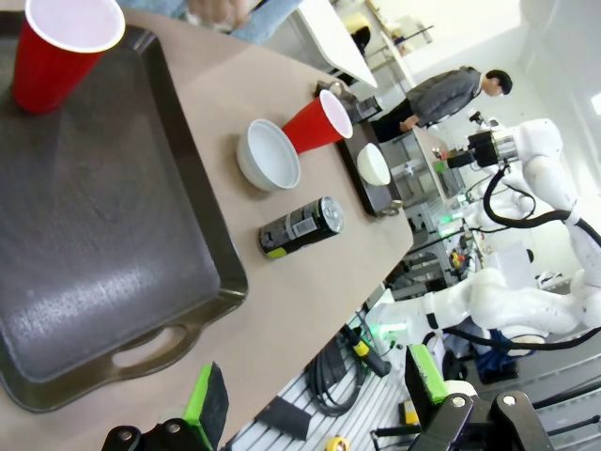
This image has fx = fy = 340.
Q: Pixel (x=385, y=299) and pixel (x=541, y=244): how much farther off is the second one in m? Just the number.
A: 1.922
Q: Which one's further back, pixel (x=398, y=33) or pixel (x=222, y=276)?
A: pixel (x=398, y=33)
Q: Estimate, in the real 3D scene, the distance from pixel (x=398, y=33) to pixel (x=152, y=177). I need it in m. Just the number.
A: 4.149
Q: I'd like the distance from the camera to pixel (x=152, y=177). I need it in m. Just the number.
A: 0.373
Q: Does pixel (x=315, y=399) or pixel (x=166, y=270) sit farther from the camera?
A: pixel (x=315, y=399)
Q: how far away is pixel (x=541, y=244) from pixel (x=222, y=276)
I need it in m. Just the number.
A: 3.727
